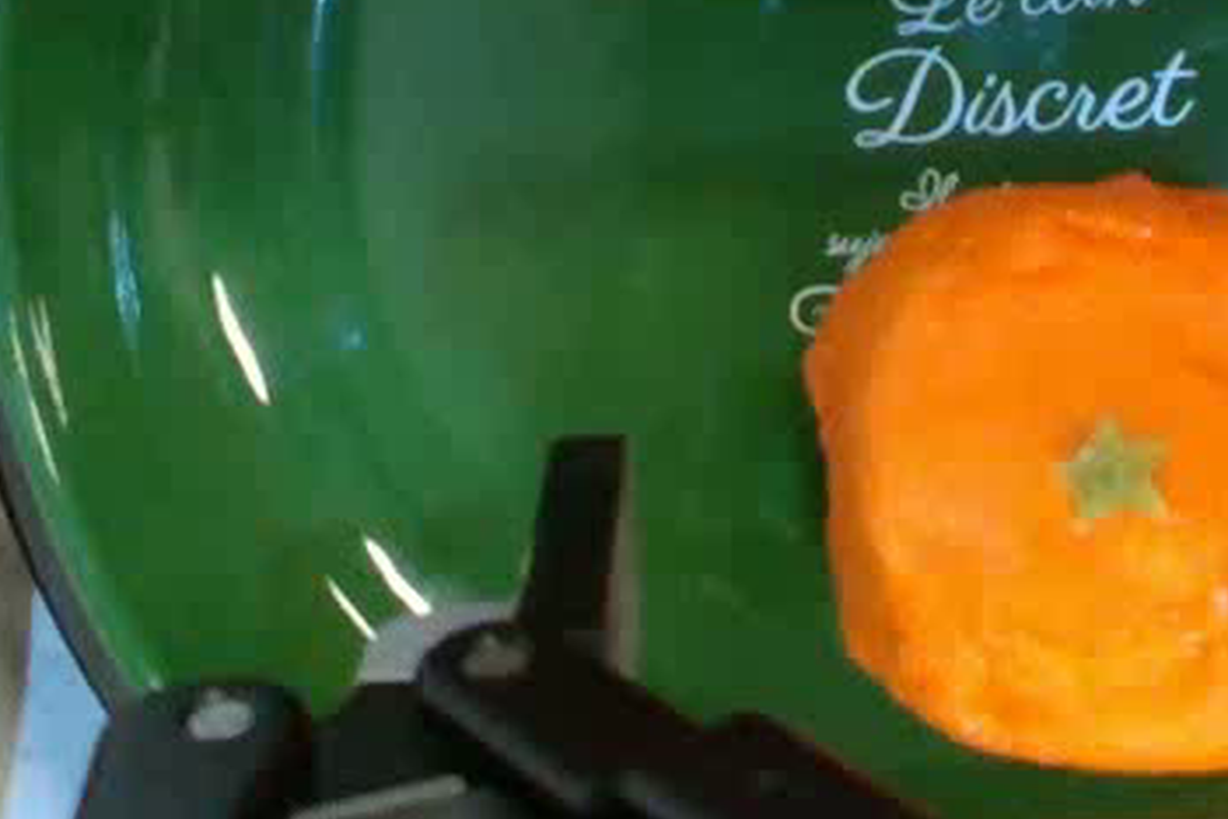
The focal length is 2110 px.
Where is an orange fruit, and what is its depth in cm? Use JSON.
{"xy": [1117, 407], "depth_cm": 19.4}
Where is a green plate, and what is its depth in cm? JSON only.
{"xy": [365, 180], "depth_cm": 25.1}
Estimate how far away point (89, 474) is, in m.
0.232
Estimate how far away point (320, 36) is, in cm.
25.0
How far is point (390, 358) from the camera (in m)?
0.249
